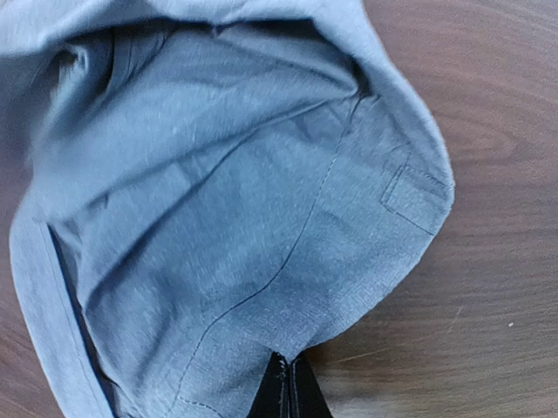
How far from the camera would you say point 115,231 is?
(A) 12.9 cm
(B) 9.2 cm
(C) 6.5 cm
(A) 12.9 cm

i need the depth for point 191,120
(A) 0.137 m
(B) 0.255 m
(A) 0.137 m

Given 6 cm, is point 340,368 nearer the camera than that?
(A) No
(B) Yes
(A) No

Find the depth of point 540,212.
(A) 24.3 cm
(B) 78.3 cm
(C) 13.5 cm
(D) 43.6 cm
(C) 13.5 cm

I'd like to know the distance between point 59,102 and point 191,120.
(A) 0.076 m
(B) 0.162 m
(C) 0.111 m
(C) 0.111 m

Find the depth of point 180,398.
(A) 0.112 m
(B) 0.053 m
(A) 0.112 m

